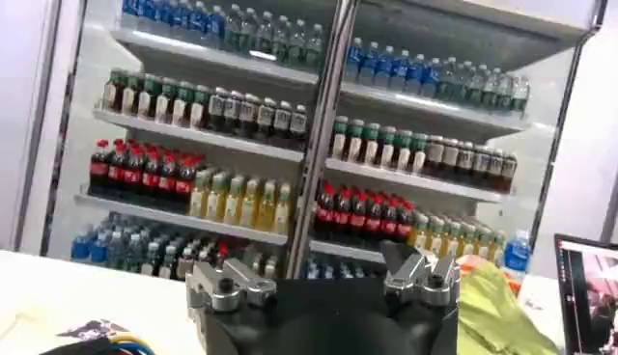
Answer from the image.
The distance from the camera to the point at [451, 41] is 1.57 m.
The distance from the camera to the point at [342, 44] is 1.23 m.
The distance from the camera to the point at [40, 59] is 1.86 m.
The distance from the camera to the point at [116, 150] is 1.35 m.
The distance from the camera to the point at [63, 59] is 1.87 m.
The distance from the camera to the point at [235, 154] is 1.66 m.
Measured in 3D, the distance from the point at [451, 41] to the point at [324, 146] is 0.90 m.
